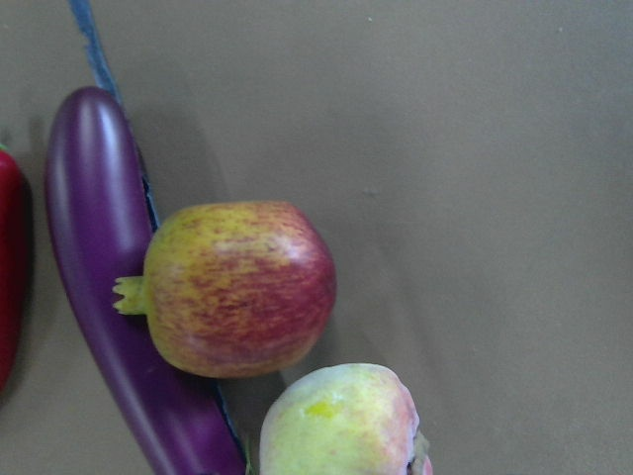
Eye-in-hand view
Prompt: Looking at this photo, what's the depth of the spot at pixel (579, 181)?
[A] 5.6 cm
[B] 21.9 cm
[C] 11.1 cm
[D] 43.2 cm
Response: [B] 21.9 cm

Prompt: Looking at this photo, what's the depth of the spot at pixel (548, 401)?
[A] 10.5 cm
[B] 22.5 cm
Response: [B] 22.5 cm

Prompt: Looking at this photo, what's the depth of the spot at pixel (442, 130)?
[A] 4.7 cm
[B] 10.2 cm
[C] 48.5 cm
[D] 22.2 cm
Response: [D] 22.2 cm

